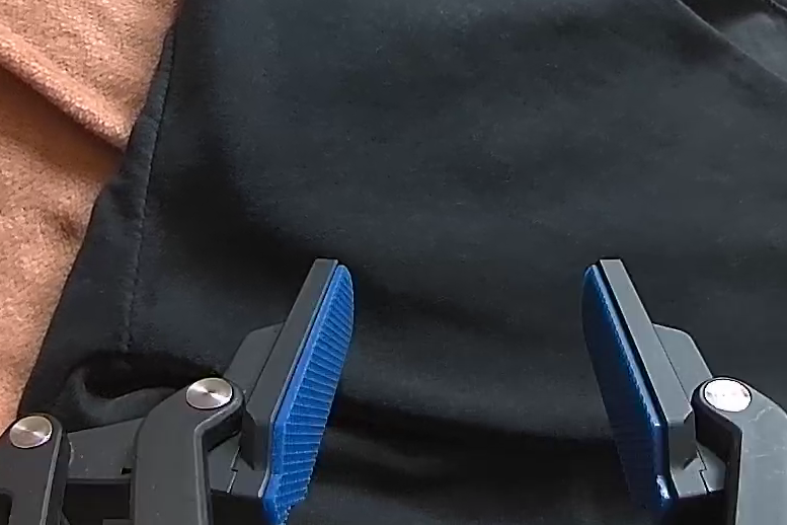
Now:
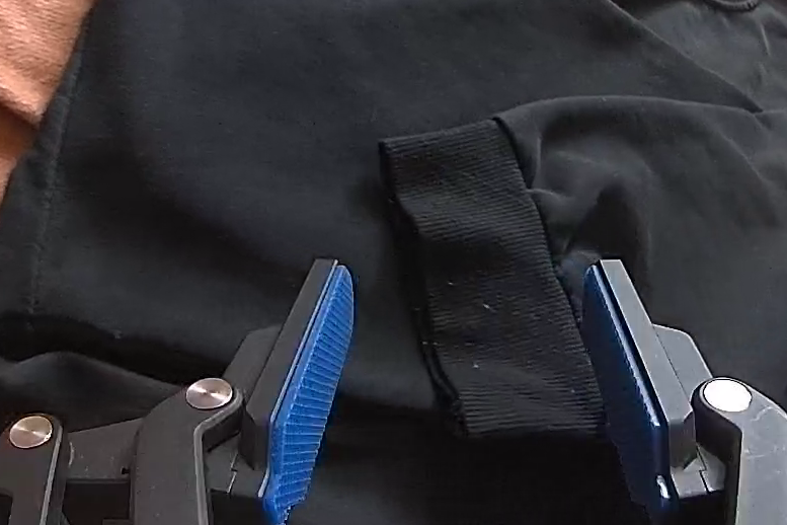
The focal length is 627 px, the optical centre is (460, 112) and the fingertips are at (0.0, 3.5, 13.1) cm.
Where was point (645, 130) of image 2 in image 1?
[730, 143]
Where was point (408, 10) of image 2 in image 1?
[504, 25]
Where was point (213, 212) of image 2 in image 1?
[316, 241]
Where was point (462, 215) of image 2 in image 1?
[560, 235]
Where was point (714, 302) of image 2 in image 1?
out of view
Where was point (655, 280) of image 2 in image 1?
[734, 293]
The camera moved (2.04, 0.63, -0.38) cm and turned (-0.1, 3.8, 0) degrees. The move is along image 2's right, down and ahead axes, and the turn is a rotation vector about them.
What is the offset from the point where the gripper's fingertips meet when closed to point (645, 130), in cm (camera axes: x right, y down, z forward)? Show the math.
Match in image 1: (730, 143)
Lens distortion: too large to triangulate
Estimated depth ~ 24.8 cm
Right of the camera ~ 7.5 cm
Down from the camera ~ 0.7 cm
From the fingertips = (right, down, depth) - fingertips = (7.5, 0.7, 24.8) - (0.0, 3.5, 13.1) = (7.5, -2.8, 11.7) cm
Between the fingers? no
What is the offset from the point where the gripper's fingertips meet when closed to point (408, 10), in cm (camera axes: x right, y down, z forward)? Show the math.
Match in image 1: (504, 25)
Lens distortion: small
With the camera's turn undone = (504, 25) rotated by (0.1, -3.8, 0) degrees = (462, 24)
Disparity in x = 462 - 408 = 54 px
Pixels from centre = 462 - 460 = 2 px
Depth = (focal length * move right - pixels from centre * move ahead) / disparity = (627 * 2.04 - 2 * (-0.38)) / 54 = (1279.08 - (-0.76)) / 54 = 1279.84 / 54 = 23.7 cm
Right of the camera = (x - centre x) * depth / focal length = (408 - 460) * 23.7 / 627 = -2.0 cm
Down from the camera = (y - centre y) * depth / focal length = (10 - 112) * 23.7 / 627 = -3.9 cm
From the fingertips = (right, down, depth) - fingertips = (-2.0, -3.9, 23.7) - (0.0, 3.5, 13.1) = (-2.0, -7.4, 10.6) cm
Between the fingers? no
